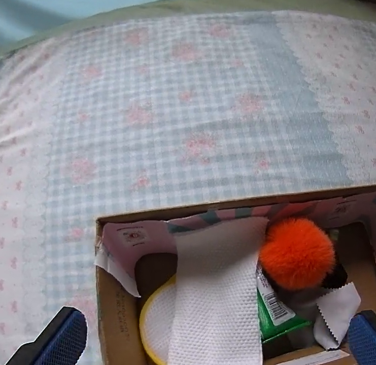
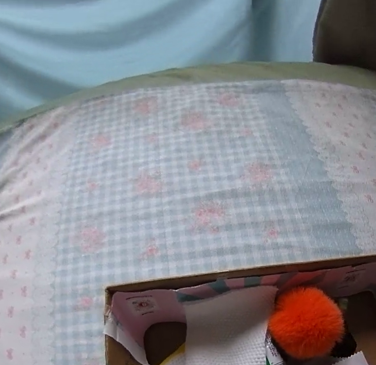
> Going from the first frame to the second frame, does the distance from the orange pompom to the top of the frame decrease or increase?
Increase.
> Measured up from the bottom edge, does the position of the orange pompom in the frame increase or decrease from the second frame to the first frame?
Increase.
